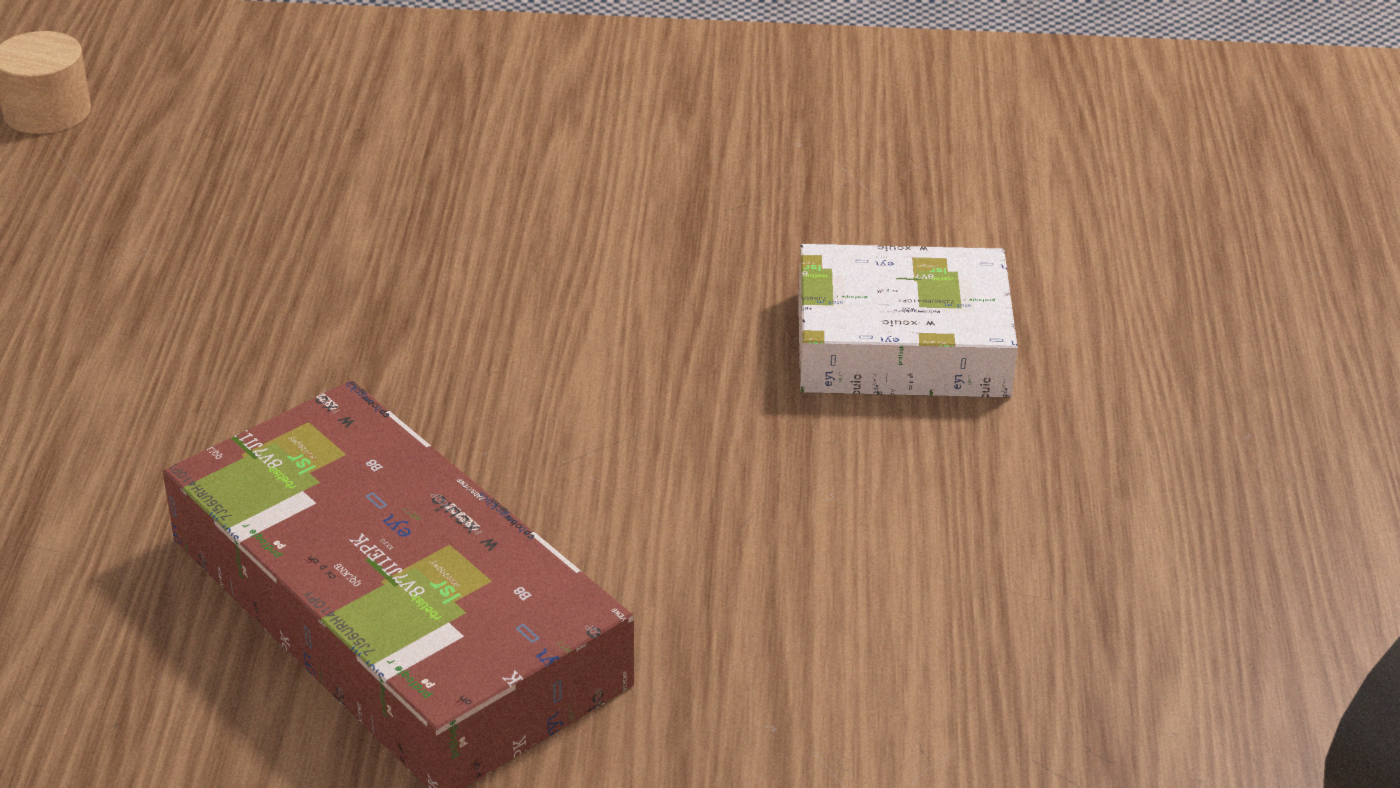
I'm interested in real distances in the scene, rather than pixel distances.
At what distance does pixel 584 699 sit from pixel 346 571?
0.324ft

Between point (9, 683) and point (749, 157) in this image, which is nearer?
point (9, 683)

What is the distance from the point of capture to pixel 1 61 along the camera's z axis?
115.8 cm

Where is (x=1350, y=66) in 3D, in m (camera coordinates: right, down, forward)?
(0.335, -0.169, 1.237)

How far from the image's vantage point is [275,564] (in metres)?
0.878

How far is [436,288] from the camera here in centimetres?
107.6

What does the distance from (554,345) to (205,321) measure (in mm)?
154

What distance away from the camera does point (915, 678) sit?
0.890 metres

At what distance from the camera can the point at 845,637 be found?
2.973ft

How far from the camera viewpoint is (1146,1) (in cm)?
299.2

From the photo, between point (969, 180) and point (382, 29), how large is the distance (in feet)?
1.063

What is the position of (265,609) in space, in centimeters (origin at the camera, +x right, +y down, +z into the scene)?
(-16.2, 8.0, 89.5)

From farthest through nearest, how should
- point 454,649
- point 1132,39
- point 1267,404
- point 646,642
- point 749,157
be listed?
point 1132,39 > point 749,157 > point 1267,404 > point 646,642 > point 454,649

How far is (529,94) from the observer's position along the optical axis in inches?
47.42

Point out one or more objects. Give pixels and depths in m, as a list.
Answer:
- cylinder (43, 82): 1.152 m

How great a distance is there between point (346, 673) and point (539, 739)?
0.239 feet

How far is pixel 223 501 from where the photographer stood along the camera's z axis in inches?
35.62

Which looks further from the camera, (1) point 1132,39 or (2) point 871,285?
(1) point 1132,39
